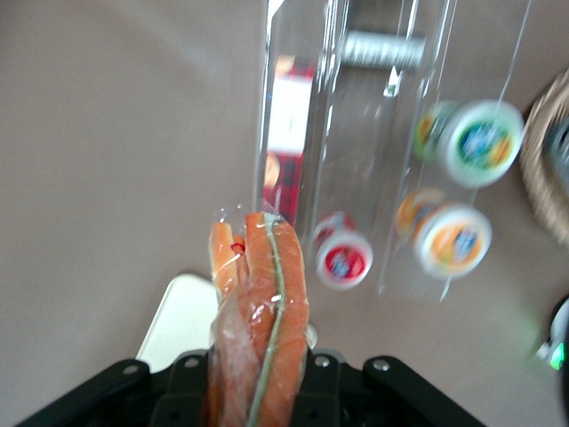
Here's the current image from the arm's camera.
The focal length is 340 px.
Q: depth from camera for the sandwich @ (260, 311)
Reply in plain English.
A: Estimated at 12.5 cm.
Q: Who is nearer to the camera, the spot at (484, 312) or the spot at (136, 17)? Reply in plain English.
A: The spot at (136, 17) is nearer.
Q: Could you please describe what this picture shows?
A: A black gripper is at an orange-brown food-like item with a green strip, near an organizer holding small round containers and a red patterned box on a greyish-brown surface.
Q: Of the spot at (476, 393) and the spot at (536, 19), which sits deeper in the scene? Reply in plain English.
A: It would be the spot at (476, 393).
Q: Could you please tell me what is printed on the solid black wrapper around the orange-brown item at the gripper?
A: The wrapper is clear, not black.
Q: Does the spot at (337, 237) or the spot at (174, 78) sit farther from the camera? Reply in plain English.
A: It's the spot at (174, 78).
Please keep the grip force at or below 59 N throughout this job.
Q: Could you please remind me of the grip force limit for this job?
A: 59 N
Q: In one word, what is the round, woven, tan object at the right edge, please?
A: Basket
